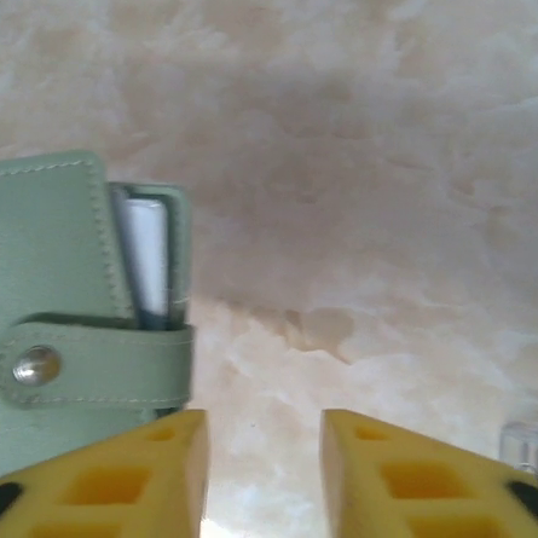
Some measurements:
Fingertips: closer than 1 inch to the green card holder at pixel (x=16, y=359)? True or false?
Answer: False
